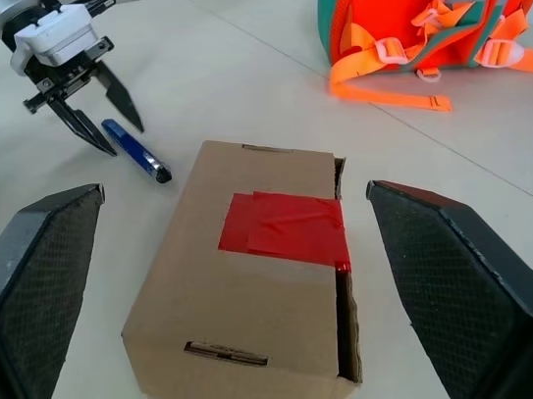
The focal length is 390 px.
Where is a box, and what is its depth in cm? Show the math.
Position in the image: (245, 302)
Endpoints: (150, 269), (349, 269)
Span in the image = 349 - 150 = 199 px
Real span ~ 9.3 cm
Distance from the camera = focal length * real span / span in the image = 390 * 9.3 / 199 = 18.2 cm
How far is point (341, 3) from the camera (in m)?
0.407
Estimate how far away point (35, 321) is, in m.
0.064
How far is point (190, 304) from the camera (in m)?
0.167
